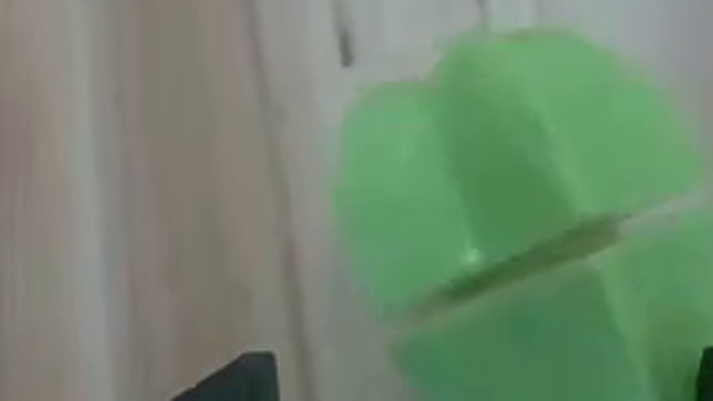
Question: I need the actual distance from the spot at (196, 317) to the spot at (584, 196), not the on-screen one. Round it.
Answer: 8 centimeters

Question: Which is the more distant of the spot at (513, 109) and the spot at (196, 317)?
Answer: the spot at (196, 317)

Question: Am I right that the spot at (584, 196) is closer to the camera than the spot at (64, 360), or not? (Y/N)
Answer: Y

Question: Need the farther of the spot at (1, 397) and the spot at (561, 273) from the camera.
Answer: the spot at (1, 397)

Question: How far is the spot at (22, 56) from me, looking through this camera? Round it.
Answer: 17 centimeters

